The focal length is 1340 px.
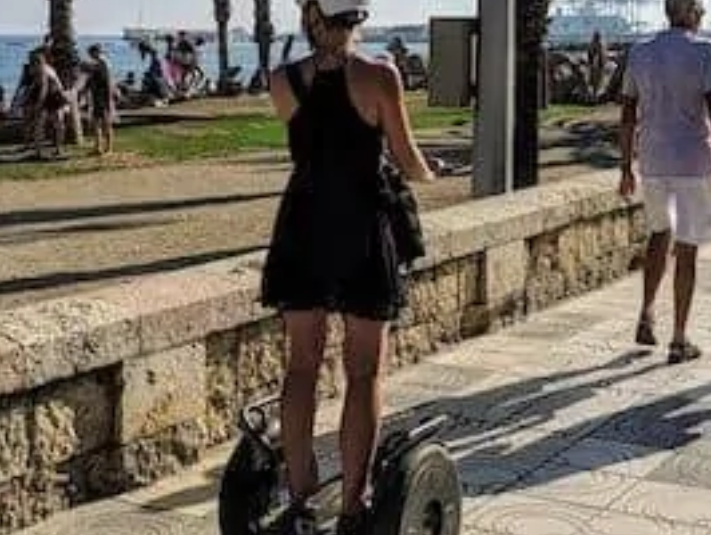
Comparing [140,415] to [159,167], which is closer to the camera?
[140,415]

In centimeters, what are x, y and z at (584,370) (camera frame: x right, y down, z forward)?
(112, 50, 660)

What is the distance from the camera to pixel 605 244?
882 cm

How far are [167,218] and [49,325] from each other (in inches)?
318

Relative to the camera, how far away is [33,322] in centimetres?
443

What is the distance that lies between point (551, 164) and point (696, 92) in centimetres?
1038

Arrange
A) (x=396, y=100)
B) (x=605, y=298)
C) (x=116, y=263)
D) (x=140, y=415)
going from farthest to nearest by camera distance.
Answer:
(x=116, y=263), (x=605, y=298), (x=140, y=415), (x=396, y=100)

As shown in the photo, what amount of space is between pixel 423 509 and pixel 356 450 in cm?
25

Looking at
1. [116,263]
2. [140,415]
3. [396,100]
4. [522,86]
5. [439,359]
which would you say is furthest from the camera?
[522,86]

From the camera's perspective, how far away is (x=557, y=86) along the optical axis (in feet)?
97.7

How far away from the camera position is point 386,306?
147 inches

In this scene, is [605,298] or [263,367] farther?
[605,298]

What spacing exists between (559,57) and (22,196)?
20.0 m

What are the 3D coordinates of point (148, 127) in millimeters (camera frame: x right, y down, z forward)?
(-3567, -2426, 23030)

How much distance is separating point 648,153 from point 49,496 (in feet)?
11.4

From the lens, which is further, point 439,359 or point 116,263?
point 116,263

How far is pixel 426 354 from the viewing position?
679 centimetres

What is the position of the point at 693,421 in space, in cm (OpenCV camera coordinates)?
(144, 65, 576)

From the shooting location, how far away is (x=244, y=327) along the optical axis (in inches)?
209

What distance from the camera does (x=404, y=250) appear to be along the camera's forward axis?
3.82 meters

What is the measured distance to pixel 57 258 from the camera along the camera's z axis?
10.3 m

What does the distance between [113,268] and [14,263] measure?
841 mm

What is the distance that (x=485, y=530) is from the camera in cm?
451
